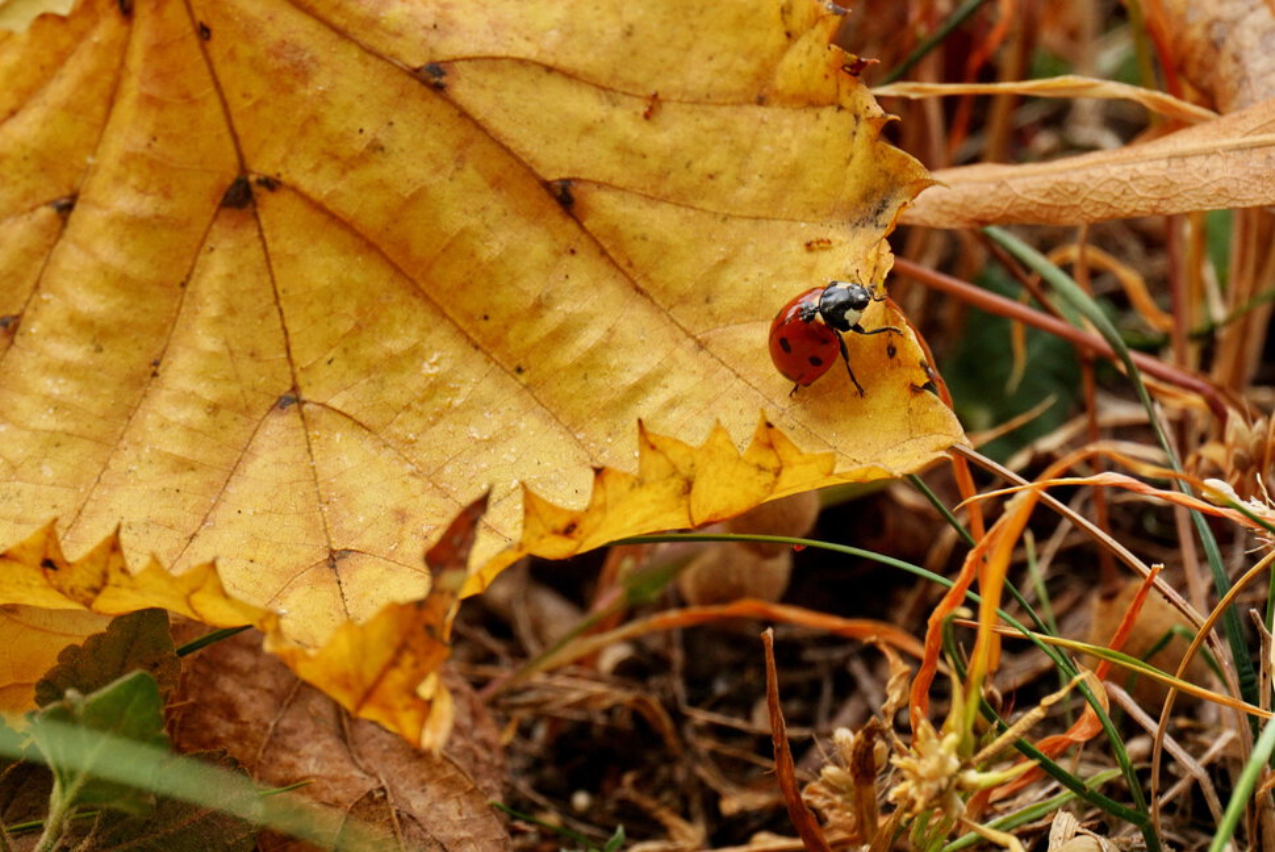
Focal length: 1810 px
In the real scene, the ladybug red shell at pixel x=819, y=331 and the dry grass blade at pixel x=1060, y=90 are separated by 3.3 centimeters, point to point.
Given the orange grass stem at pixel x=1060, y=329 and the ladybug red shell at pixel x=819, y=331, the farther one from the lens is the orange grass stem.
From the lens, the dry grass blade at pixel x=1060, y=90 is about 12.8 centimeters away.
